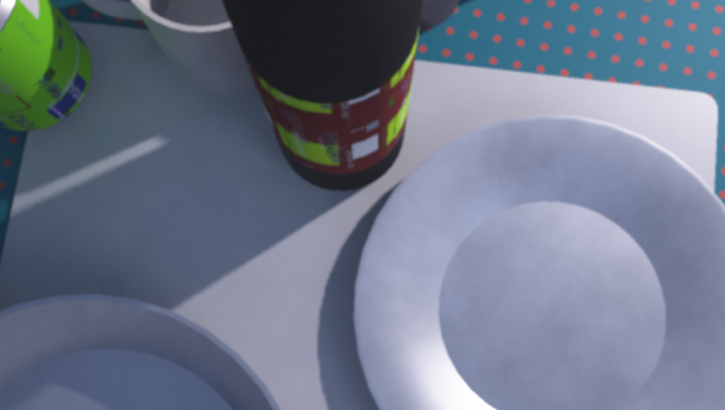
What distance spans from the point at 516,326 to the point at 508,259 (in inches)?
1.51

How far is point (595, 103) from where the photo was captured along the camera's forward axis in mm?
469

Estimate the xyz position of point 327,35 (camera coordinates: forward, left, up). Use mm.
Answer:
(266, 12, 58)

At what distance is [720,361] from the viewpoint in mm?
422

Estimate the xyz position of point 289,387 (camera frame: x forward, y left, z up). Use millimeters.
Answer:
(435, 41, -103)

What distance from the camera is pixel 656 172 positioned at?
1.456ft

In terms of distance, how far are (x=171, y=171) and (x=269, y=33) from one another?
0.699 ft

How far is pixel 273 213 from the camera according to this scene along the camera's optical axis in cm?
45.7

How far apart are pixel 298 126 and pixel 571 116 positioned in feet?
0.586

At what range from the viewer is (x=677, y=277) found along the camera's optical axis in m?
0.439

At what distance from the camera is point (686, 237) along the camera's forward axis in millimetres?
439

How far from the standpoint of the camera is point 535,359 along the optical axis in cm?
43.3

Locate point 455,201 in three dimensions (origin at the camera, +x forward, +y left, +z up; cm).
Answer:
(44.6, -5.3, 0.2)

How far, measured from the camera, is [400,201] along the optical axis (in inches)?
17.31

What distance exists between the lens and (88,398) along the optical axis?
43.1 cm
